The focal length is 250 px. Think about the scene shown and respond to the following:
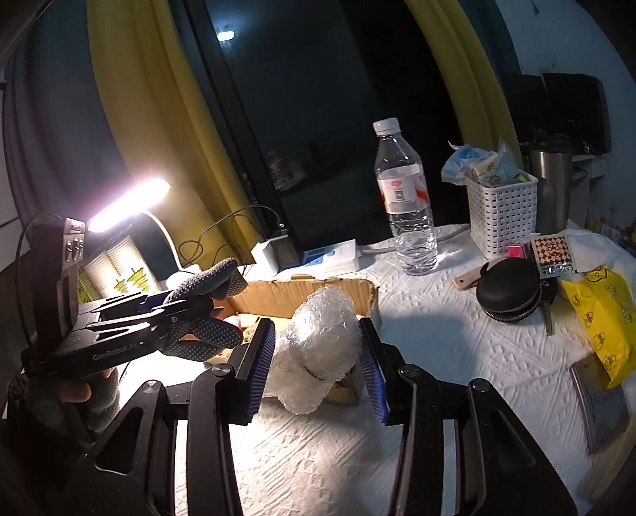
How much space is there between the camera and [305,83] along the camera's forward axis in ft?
2.16

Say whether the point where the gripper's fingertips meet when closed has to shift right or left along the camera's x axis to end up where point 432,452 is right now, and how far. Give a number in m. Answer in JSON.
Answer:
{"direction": "right", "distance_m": 0.029}

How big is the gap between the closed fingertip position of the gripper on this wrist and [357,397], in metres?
0.13

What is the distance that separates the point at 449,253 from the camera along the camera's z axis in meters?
0.36

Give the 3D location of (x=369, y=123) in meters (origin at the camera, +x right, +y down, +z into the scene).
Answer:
(0.186, -0.460, 0.723)

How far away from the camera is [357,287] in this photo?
27.7cm

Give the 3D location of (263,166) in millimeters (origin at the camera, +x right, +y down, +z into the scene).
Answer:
(-169, -311, 768)

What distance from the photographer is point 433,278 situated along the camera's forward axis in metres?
0.32

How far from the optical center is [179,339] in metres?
0.19

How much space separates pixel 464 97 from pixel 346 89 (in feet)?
1.34

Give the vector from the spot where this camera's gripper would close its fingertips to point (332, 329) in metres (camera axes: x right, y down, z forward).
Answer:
(0.008, -0.001, -0.011)

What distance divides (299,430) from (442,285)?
0.839 feet

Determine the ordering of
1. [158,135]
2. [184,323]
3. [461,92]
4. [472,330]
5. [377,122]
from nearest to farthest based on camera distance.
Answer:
[184,323], [472,330], [377,122], [158,135], [461,92]

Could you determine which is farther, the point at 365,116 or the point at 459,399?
the point at 365,116

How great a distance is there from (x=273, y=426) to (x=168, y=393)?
197 mm

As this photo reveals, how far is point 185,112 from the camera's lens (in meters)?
0.49

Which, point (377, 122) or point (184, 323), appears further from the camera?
point (377, 122)

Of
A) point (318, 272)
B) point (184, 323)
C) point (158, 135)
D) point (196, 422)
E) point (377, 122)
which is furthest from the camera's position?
point (158, 135)

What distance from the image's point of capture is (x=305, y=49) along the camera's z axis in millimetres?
606

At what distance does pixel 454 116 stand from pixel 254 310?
0.88 m

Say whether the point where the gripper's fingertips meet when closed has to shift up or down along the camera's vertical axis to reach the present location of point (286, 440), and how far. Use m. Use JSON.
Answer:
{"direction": "down", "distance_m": 0.145}

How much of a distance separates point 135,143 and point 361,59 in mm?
757

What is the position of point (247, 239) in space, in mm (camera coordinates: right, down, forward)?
(-190, -55, 678)

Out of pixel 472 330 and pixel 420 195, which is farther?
pixel 420 195

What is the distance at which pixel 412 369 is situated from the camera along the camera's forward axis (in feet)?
0.24

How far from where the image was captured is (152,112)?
0.44 meters

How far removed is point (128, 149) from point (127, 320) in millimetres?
590
